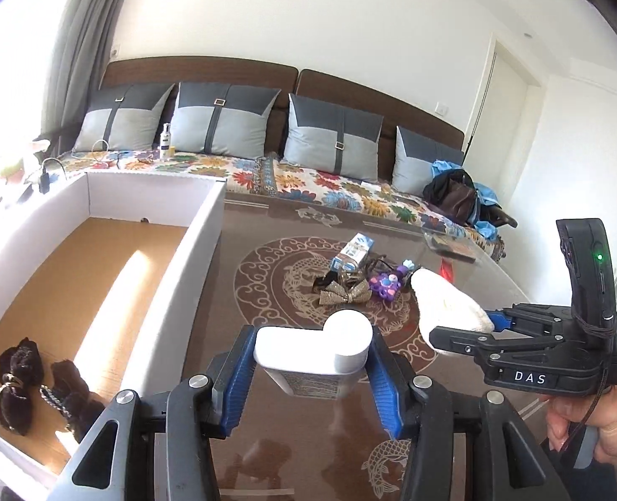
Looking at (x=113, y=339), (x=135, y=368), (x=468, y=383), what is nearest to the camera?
(x=135, y=368)

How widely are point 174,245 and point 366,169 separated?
1.249 m

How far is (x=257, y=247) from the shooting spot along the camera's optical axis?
0.453m

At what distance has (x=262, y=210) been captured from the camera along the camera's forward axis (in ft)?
1.957

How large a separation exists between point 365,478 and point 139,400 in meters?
0.223

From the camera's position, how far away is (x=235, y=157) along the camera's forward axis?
121.7 centimetres

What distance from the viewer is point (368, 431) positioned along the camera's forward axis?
0.214m

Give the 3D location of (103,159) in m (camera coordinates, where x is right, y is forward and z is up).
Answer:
(-0.982, 0.896, 0.458)

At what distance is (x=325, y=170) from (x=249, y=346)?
4.361ft

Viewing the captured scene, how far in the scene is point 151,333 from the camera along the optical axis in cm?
14.6

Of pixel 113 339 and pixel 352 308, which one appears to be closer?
pixel 113 339

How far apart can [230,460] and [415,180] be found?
1.623m

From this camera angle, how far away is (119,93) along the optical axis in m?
0.979

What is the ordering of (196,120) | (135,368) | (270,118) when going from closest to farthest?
(135,368)
(196,120)
(270,118)

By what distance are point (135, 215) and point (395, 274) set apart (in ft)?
1.650

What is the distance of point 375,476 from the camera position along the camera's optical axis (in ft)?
0.556

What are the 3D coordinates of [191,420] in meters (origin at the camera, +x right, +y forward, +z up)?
(-0.032, 0.055, -0.046)

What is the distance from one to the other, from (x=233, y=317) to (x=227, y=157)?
1.097m

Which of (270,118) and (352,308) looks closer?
(352,308)

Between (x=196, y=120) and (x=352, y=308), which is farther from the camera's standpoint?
(x=196, y=120)

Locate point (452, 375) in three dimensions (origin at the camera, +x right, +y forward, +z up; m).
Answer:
(0.208, 0.297, -0.177)

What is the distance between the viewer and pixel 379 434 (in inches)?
8.35

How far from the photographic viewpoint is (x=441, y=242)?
27.63 inches
